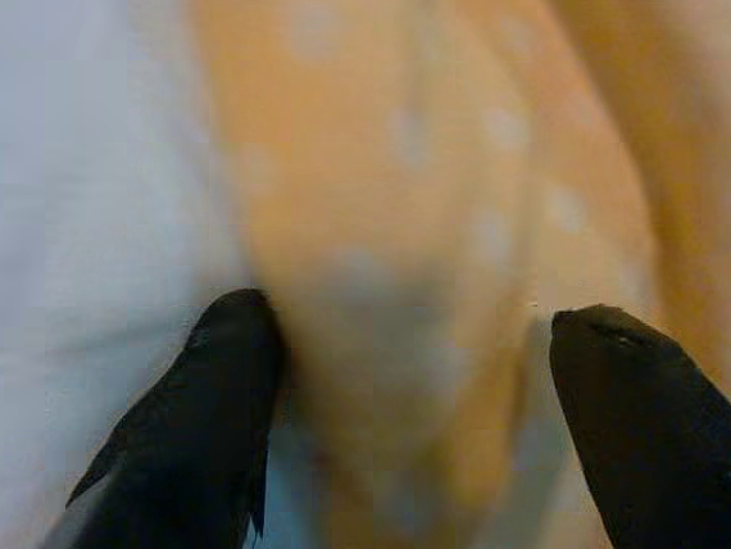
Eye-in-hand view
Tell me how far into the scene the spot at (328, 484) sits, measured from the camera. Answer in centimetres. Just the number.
9.8

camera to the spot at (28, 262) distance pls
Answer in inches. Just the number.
3.4

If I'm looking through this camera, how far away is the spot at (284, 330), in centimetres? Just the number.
8.7

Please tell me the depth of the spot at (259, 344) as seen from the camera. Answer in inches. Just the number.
3.1

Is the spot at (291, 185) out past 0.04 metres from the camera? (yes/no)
yes

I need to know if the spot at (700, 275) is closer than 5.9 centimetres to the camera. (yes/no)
no

